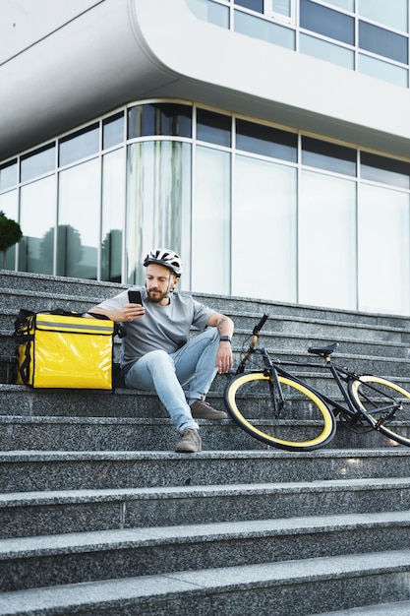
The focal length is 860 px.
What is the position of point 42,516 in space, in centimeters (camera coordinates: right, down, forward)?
(-85, 109, 454)

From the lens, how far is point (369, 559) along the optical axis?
5.02m

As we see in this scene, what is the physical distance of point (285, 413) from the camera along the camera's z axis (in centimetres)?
684

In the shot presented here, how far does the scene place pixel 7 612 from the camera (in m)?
3.66

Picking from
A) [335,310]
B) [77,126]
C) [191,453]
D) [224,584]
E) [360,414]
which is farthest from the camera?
[77,126]

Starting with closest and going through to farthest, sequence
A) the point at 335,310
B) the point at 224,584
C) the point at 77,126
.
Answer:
the point at 224,584, the point at 335,310, the point at 77,126

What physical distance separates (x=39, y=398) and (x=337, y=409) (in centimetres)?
233

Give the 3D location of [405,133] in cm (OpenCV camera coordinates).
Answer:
(320, -278, 1376)

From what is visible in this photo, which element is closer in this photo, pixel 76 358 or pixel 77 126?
pixel 76 358

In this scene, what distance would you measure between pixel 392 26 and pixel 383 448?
31.9 ft

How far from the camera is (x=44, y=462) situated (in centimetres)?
493

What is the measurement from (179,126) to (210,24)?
1515 millimetres

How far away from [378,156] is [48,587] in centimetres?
1180

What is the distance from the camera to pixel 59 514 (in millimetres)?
4582

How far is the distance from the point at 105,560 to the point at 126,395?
1972 millimetres

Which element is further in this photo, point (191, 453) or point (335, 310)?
point (335, 310)

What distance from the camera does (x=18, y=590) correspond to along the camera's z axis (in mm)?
4102

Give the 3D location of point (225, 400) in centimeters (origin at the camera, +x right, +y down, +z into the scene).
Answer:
(15, 66, 616)

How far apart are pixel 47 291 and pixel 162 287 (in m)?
2.43

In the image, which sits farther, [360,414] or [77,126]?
[77,126]

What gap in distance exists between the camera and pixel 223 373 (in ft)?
21.2

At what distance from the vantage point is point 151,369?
232 inches

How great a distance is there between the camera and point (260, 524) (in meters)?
5.03
